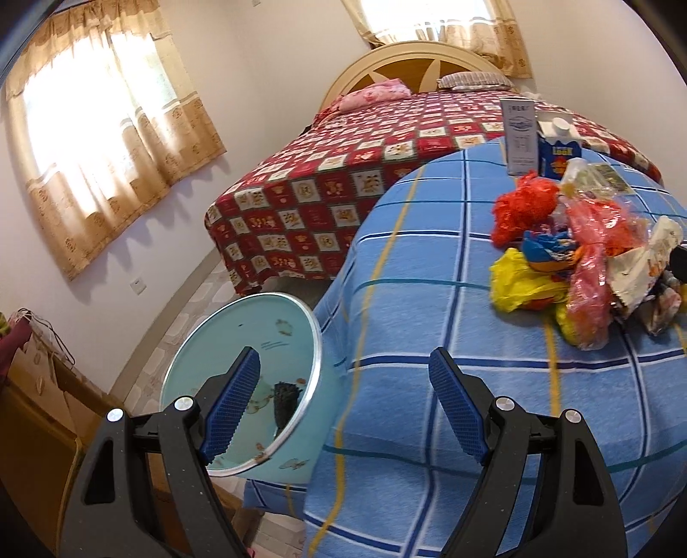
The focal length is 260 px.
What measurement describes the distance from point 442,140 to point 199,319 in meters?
1.53

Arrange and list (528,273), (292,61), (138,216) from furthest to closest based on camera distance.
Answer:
1. (292,61)
2. (138,216)
3. (528,273)

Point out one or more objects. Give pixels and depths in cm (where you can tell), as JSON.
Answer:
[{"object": "wooden cabinet", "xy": [39, 421]}, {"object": "blue checked cloth", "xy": [430, 301], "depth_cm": 20.7}, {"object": "light blue trash bin", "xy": [260, 365]}]

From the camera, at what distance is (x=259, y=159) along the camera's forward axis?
7.619 ft

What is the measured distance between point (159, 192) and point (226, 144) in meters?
0.89

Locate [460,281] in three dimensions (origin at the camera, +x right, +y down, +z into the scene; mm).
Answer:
(101, 0, 214)

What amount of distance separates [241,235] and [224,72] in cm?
208.8

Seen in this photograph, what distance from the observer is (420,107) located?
1.19 metres

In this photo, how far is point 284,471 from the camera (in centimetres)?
20.0

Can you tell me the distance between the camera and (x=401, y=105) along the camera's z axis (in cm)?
145.2

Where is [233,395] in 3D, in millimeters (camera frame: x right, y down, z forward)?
(-39, 40, 82)

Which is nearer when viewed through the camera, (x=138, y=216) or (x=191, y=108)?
(x=138, y=216)

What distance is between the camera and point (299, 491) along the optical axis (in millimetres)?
305

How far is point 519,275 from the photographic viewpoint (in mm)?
165

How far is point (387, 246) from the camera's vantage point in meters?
0.28

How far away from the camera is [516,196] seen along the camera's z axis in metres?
0.21

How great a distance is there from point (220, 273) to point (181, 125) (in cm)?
118.6

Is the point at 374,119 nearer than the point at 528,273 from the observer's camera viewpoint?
No
